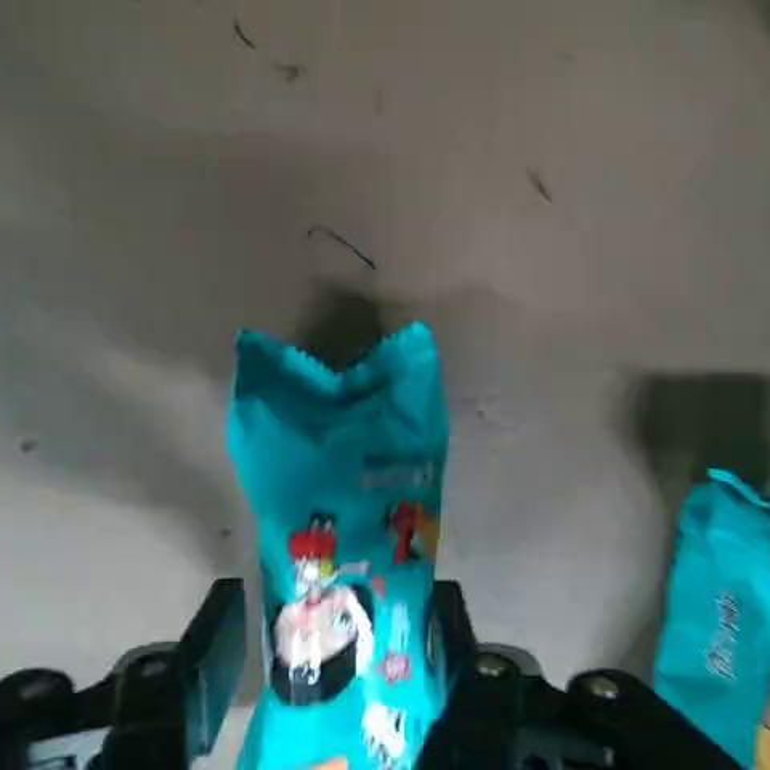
<question>Going by the picture from the wrist, should the gripper shift up or shift down to point at the teal packet at x=337, y=453?
A. up
B. down</question>
<answer>A.</answer>
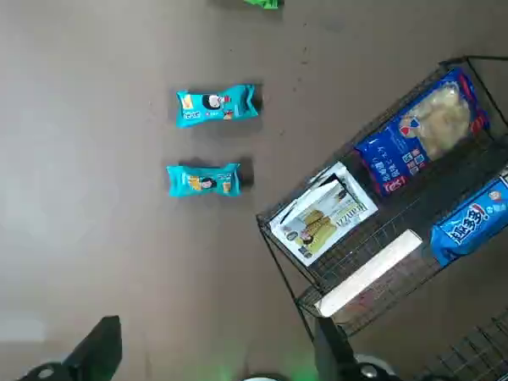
<question>Going by the picture from the wrist, should the gripper shift up or shift down to point at the teal packet at x=232, y=103?
A. down
B. up</question>
<answer>B.</answer>
